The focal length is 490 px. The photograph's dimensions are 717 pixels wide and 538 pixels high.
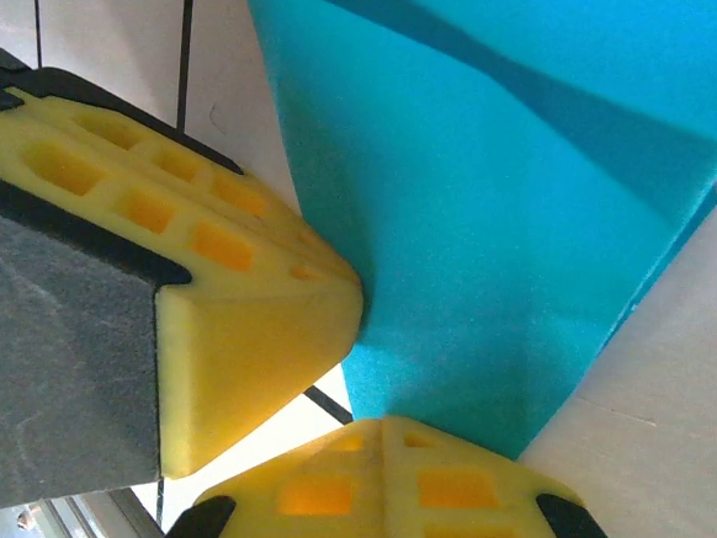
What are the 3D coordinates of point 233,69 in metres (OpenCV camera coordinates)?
(-0.028, -0.044, 0.108)

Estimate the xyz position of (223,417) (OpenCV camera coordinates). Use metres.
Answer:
(-0.020, 0.022, 0.074)

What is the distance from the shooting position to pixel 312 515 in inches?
2.36

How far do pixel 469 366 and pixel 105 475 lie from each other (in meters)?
0.058

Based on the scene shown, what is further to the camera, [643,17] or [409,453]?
[409,453]

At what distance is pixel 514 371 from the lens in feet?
0.241

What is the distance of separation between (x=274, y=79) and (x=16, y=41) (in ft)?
0.528

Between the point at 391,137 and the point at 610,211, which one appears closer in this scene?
the point at 610,211

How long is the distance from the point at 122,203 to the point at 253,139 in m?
0.043

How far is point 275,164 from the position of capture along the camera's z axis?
0.341ft

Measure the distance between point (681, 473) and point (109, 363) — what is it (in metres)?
0.075

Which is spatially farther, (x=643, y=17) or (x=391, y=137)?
(x=391, y=137)

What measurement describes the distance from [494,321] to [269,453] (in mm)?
77

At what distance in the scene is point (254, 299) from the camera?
67 mm

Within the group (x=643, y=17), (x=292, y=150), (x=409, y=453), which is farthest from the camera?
(x=292, y=150)

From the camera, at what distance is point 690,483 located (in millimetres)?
61

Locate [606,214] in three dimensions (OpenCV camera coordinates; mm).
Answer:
(32, -7, 61)

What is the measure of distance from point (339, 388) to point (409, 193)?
45 millimetres

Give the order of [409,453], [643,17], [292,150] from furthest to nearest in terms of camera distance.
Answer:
[292,150] → [409,453] → [643,17]

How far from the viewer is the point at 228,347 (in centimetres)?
6.7

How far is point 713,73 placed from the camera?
0.051 meters

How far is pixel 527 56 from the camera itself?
2.50 inches

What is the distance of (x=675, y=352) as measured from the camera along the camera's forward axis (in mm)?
60
